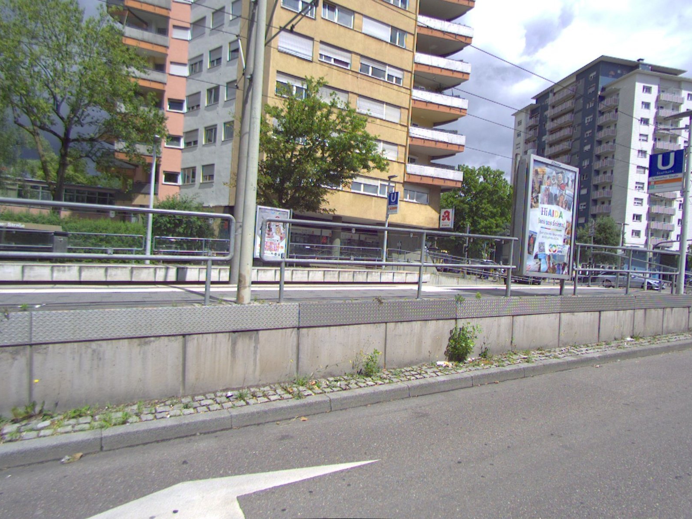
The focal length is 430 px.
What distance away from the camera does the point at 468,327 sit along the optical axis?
19.8ft

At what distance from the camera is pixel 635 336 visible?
8.11 metres

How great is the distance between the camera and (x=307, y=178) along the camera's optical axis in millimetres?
26186

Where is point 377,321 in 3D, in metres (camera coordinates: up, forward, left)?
(-0.75, 5.30, -0.40)

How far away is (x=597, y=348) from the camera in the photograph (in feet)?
22.9

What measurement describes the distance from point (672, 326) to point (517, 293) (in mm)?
5319

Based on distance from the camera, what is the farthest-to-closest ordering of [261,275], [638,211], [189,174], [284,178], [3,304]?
[638,211] > [189,174] > [284,178] > [261,275] > [3,304]

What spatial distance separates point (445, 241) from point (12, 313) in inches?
1745

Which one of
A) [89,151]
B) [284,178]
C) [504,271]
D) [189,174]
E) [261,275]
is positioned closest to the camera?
[504,271]

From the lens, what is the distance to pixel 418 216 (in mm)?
33809

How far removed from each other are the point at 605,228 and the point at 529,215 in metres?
63.2

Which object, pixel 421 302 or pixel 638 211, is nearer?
pixel 421 302

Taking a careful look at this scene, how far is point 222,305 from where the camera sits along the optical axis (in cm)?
425

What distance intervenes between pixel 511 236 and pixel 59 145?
2717 cm

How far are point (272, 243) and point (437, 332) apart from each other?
36.7ft

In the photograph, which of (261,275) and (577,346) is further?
(261,275)

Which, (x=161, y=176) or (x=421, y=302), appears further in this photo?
(x=161, y=176)

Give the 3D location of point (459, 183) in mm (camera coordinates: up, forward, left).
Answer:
(7136, 41687, -11087)

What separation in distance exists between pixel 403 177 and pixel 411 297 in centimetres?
2830

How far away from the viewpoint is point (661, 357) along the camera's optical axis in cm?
696

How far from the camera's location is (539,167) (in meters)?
6.93

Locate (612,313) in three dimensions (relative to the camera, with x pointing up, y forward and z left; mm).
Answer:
(-983, 8093, -5076)

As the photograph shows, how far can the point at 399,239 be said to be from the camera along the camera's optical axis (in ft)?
101
